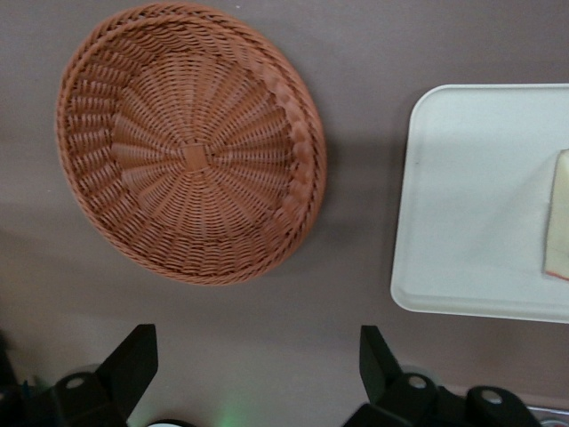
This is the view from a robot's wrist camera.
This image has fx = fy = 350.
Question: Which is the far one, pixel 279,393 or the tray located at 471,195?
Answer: pixel 279,393

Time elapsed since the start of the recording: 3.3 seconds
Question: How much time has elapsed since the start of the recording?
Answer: The elapsed time since the start of the recording is 3.3 seconds.

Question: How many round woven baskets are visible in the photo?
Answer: One basket

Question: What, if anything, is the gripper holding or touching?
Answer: Nothing

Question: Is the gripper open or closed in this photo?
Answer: Open

